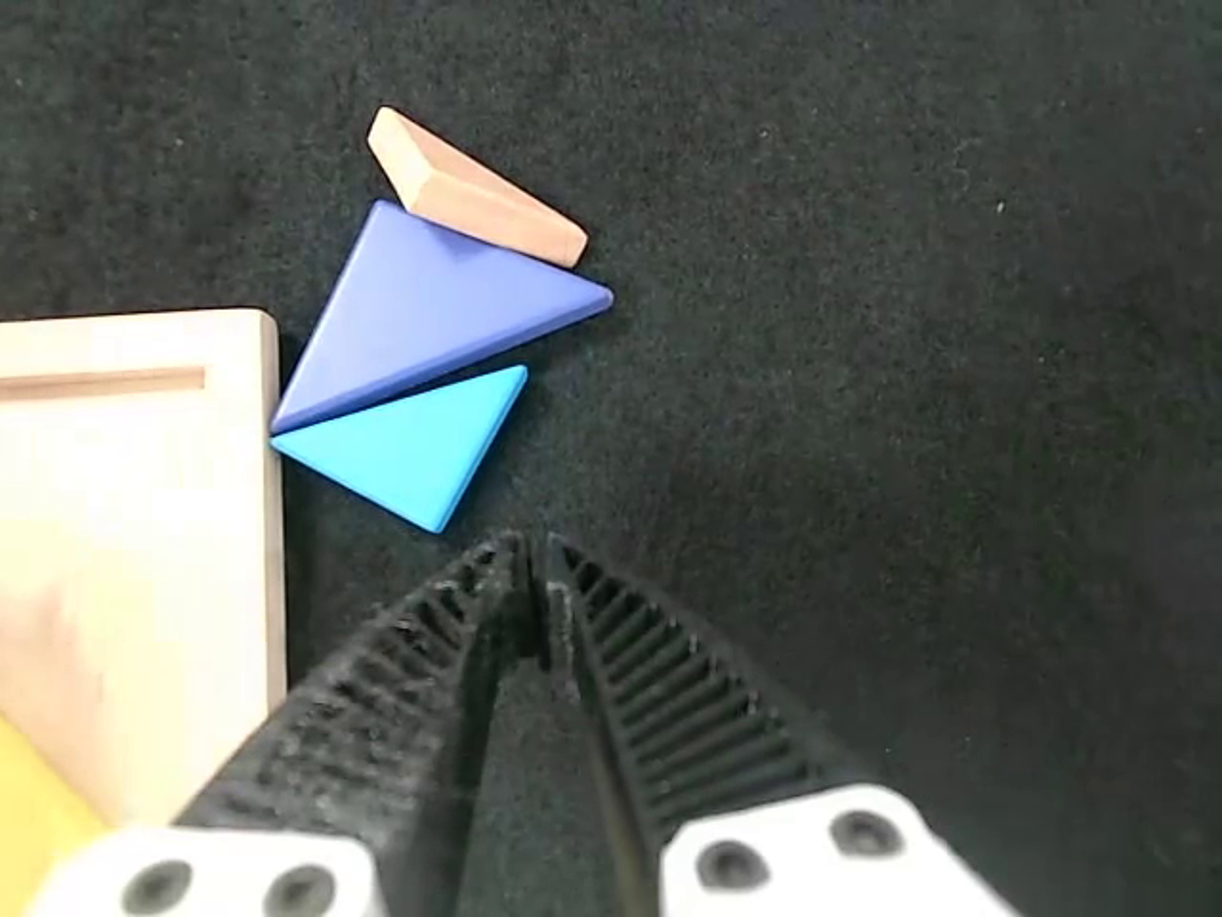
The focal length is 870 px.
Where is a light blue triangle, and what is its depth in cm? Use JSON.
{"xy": [411, 446], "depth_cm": 16.1}
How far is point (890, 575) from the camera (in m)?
0.164
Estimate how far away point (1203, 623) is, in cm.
16.3
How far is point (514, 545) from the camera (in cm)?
13.3
